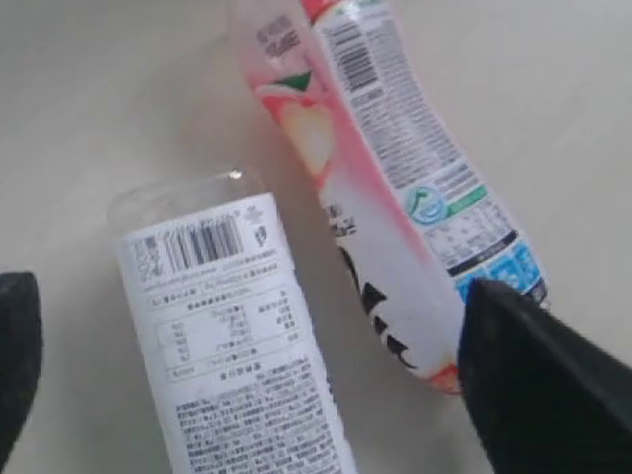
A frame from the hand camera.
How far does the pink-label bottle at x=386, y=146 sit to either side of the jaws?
0.045 meters right
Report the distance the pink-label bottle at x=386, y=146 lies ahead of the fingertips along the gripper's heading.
about 0.114 meters
